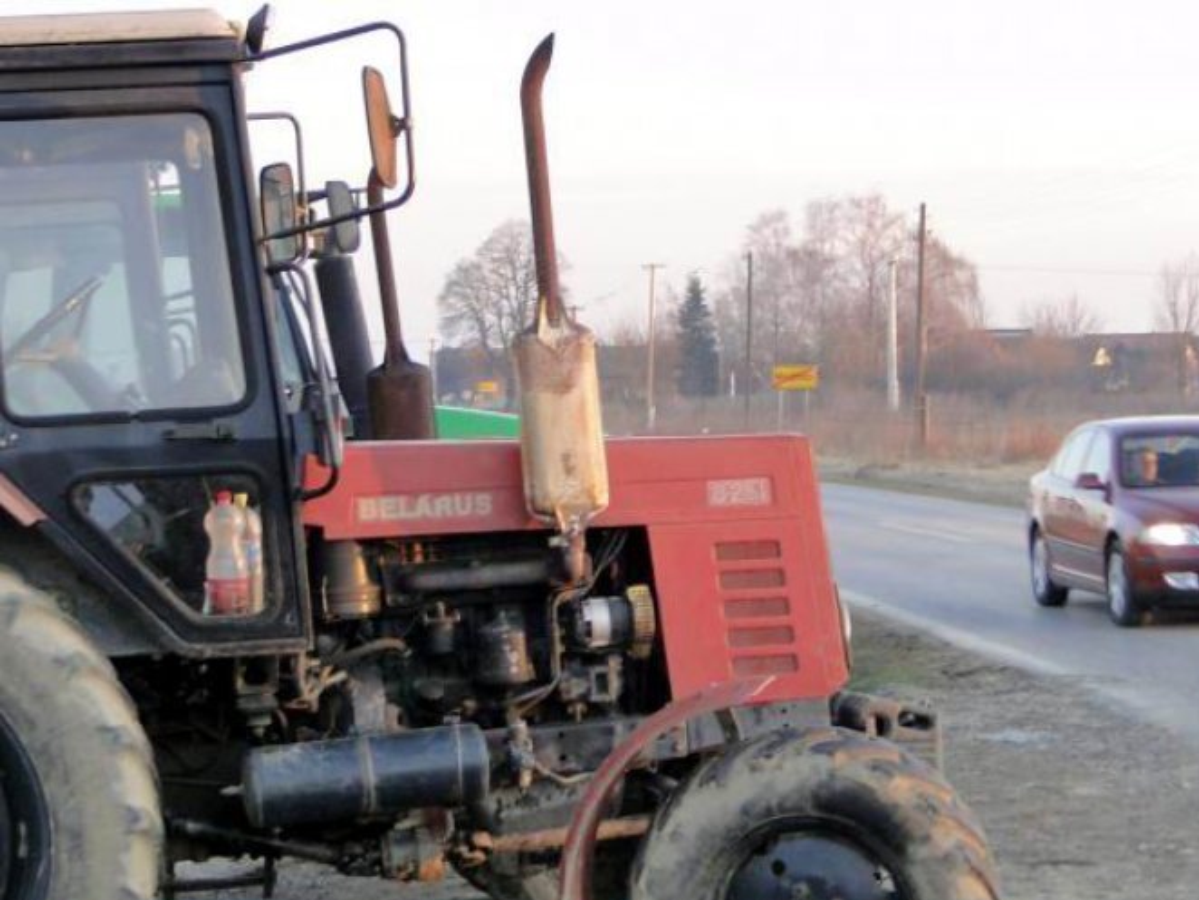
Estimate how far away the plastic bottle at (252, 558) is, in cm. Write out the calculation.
Edge pixels: (244, 492), (262, 610)
Real size ≈ 29.6 cm
Size in pixels = √((262 - 244)² + (610 - 492)²) = 119 px
Focal length ≈ 2160 px
Depth = focal length · real size / size in pixels = 2160 · 29.6 / 119 = 537.3 cm
